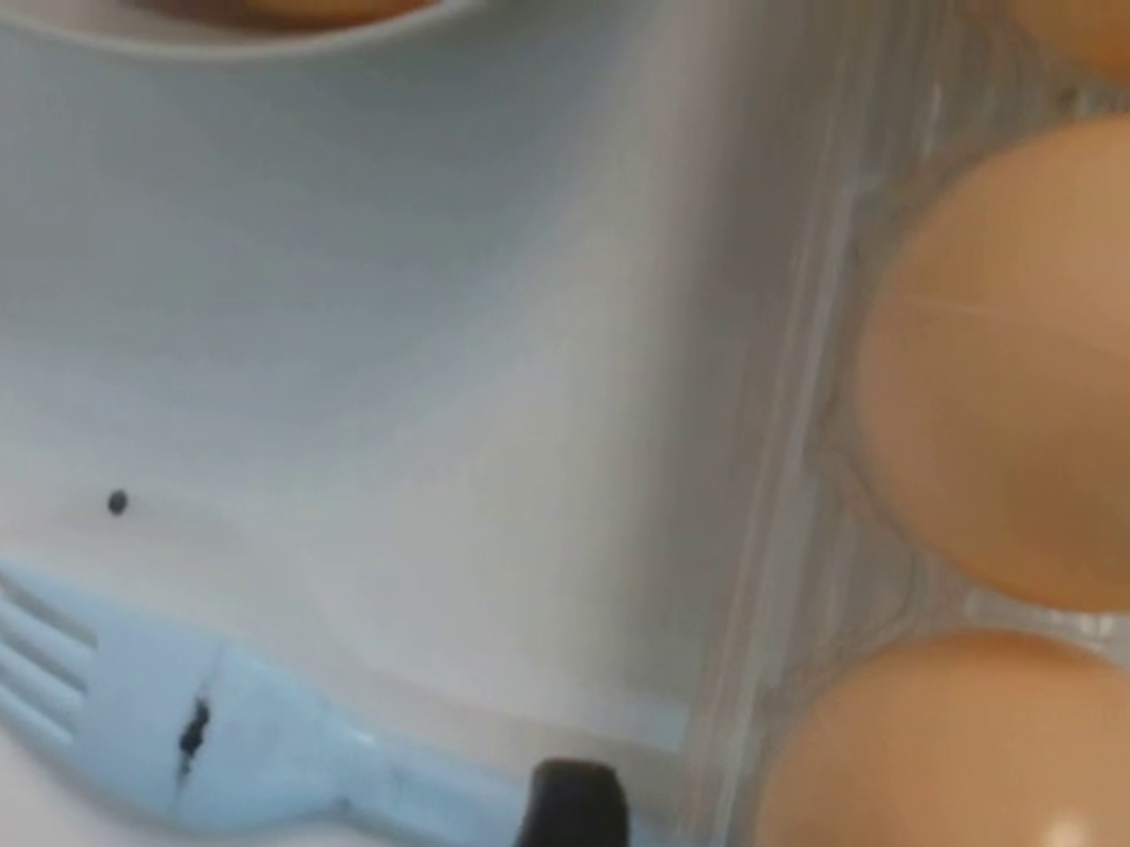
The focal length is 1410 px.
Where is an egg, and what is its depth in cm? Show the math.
Position in the image: (1049, 393)
Opposite edges: (1051, 133), (1051, 606)
Size in the image = 606 − 133 = 473 px
Actual size ≈ 4.0 cm
Distance from the camera = focal length × actual size / size in the image = 1410 × 4.0 / 473 = 11.9 cm
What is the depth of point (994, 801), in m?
0.119
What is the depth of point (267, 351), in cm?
18.5
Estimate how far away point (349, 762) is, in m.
0.185
